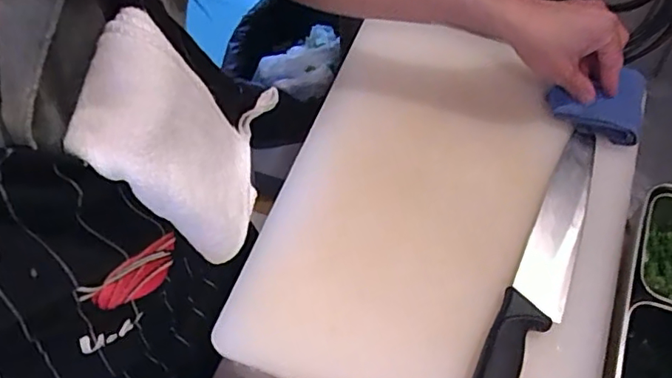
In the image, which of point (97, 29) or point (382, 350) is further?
point (382, 350)

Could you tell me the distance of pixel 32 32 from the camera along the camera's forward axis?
205 millimetres

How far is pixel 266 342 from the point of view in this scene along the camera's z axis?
1.373 feet

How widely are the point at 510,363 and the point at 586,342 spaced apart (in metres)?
0.074

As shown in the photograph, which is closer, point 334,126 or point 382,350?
point 382,350

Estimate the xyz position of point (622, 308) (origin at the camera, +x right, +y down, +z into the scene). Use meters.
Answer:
(0.226, 0.094, 0.408)

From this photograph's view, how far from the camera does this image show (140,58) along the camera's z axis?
9.87 inches

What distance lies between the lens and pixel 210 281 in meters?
0.516

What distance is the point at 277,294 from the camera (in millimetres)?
436

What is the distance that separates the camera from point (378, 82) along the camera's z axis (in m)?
0.563

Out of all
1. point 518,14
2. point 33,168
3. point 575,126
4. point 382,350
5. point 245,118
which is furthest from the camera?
point 575,126

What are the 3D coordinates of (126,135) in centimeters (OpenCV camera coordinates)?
(-9.0, -2.2, 24.0)

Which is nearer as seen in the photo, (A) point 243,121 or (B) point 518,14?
(A) point 243,121

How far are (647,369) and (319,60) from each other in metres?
0.936

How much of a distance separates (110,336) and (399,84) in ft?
1.198

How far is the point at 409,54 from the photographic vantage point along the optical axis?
22.91 inches

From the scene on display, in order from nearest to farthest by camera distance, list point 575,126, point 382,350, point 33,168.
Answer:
point 33,168 → point 382,350 → point 575,126

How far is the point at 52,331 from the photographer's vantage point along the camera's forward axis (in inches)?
12.26

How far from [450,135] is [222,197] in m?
0.293

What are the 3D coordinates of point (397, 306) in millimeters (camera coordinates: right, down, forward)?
(50, 97, 430)

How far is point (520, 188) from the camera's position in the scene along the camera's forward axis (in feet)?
1.618

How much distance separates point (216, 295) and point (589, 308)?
0.339m

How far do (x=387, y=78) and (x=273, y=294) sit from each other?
10.21 inches
